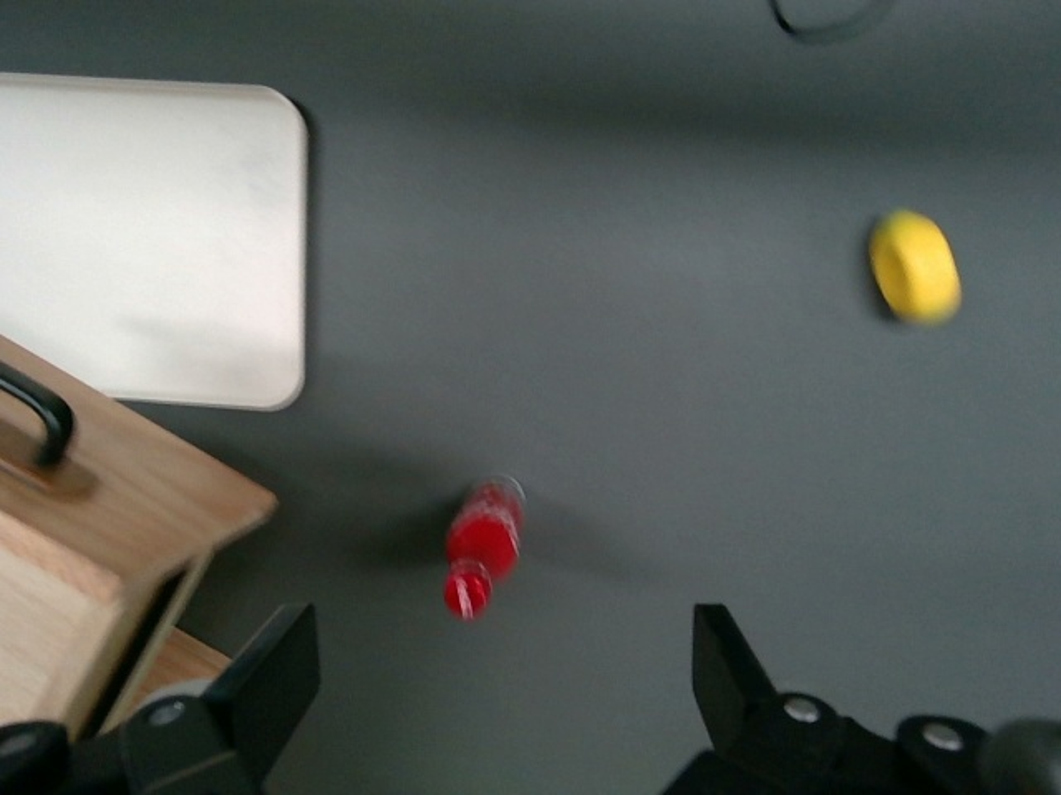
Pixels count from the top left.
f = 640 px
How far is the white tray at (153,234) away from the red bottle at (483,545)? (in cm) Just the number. 40.2
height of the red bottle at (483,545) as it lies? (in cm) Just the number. 18.5
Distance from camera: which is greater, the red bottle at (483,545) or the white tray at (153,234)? white tray
